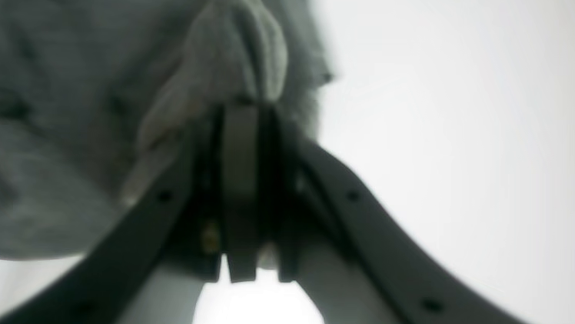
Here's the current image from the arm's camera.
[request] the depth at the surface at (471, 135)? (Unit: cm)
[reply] Approximately 42.2 centimetres.
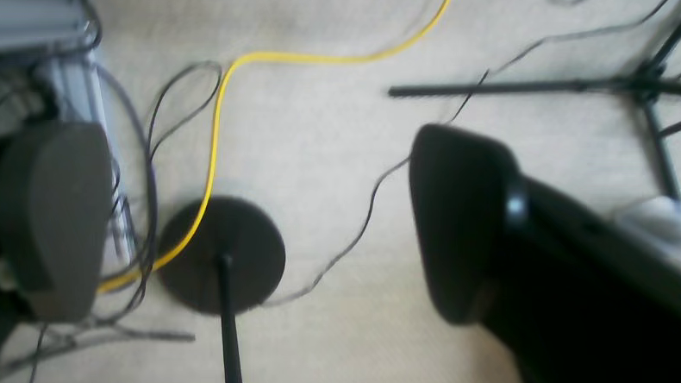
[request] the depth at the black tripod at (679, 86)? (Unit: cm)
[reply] Approximately 87.9 centimetres.
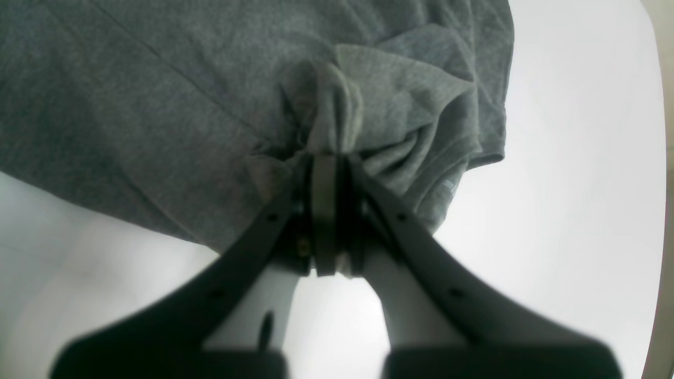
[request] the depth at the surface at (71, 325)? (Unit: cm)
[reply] Approximately 18.0 centimetres.
